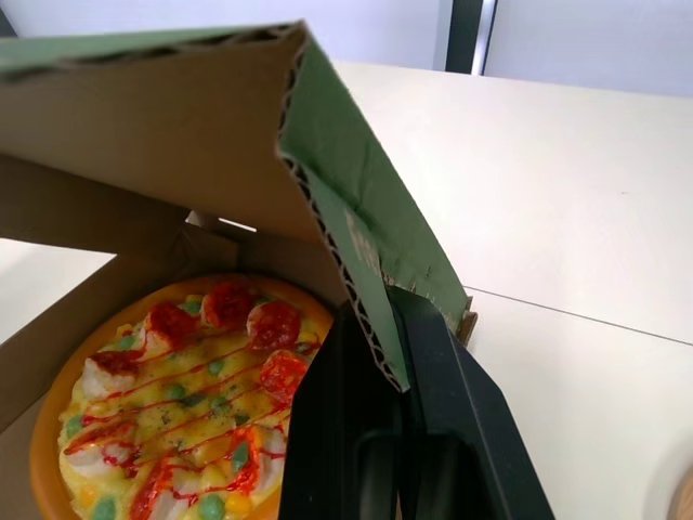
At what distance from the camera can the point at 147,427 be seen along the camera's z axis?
218 millimetres

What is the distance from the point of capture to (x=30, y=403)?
0.245 metres

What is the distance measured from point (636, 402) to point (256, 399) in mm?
210

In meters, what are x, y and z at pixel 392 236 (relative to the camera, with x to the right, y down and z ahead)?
(0.009, -0.005, 0.089)

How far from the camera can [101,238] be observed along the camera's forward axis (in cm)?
23.5

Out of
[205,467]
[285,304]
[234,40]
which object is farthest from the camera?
[285,304]

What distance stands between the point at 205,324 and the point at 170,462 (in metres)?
0.083

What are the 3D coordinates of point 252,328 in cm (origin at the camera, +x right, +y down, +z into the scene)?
(-5.7, 4.0, 25.5)

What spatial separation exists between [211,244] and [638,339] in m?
0.284

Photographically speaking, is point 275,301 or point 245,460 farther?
point 275,301

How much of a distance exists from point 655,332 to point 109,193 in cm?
33.3

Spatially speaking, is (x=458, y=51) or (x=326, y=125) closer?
(x=326, y=125)

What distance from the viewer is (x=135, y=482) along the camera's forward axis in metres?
0.197

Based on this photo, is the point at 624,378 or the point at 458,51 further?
the point at 458,51

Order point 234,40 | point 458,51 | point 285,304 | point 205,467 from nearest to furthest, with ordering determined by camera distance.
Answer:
1. point 234,40
2. point 205,467
3. point 285,304
4. point 458,51

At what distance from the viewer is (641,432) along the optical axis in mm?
223

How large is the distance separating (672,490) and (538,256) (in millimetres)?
163

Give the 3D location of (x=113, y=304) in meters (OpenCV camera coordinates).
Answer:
(-0.153, 0.028, 0.276)

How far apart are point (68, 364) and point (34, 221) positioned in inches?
3.57

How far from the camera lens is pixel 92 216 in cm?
22.4

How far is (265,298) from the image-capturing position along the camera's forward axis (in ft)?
0.900

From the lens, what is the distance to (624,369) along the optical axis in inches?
9.82

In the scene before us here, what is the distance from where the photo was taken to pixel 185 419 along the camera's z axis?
8.66 inches
